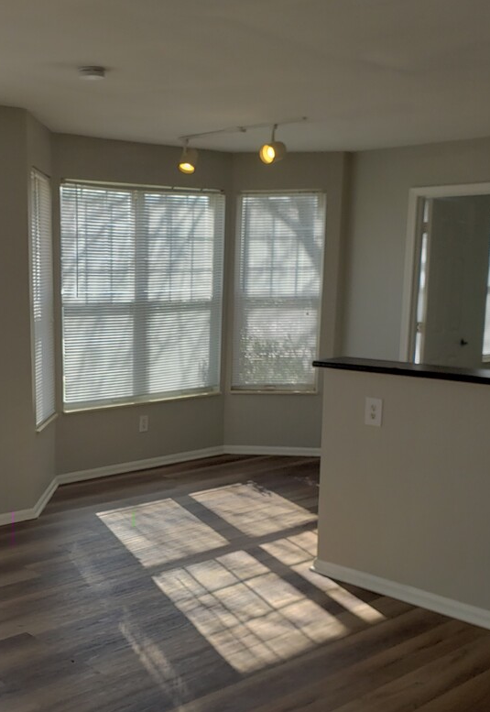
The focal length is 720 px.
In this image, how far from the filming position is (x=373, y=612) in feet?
10.4

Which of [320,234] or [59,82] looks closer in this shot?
[59,82]

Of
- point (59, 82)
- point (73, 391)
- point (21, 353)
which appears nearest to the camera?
point (59, 82)

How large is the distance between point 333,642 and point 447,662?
0.43 meters

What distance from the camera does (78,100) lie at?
359cm

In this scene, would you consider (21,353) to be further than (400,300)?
No

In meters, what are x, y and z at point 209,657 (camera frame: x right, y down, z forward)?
(-0.14, 1.15, 2.78)

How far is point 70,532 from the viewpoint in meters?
4.00

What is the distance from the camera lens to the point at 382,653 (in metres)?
2.84

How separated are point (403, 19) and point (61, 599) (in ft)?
8.84

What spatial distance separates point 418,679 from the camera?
8.76 ft

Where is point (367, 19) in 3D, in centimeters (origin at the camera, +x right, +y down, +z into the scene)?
(40, -110, 235)

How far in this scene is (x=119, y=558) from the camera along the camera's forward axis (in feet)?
12.0

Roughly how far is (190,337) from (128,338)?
0.53m

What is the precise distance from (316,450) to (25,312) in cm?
265

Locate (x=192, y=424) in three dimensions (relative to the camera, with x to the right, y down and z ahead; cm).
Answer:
(-40, 52, 551)

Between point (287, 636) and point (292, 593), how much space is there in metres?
0.39

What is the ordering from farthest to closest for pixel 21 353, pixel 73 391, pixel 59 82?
pixel 73 391 → pixel 21 353 → pixel 59 82

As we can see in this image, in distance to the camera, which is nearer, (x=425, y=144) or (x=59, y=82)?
(x=59, y=82)

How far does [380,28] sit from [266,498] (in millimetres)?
3013

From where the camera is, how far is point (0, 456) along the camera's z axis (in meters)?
4.04

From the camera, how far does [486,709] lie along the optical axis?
2498mm

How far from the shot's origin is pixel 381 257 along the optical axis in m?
5.24
